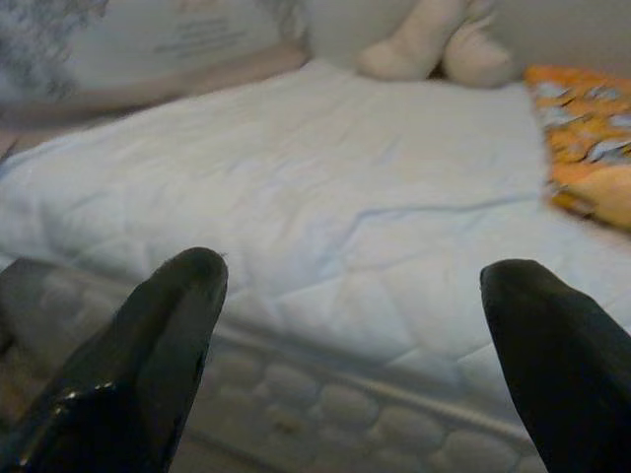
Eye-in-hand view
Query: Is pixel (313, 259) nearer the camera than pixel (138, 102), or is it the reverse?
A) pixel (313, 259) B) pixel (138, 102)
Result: A
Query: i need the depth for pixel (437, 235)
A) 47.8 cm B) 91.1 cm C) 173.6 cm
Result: A
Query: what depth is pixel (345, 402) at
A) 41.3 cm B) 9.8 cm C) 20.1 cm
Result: A
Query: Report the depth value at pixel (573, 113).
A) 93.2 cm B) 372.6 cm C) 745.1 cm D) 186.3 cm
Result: A
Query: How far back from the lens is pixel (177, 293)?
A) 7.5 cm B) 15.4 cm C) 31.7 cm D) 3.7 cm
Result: A
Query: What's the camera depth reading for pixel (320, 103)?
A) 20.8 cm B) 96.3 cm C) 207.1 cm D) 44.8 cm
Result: B
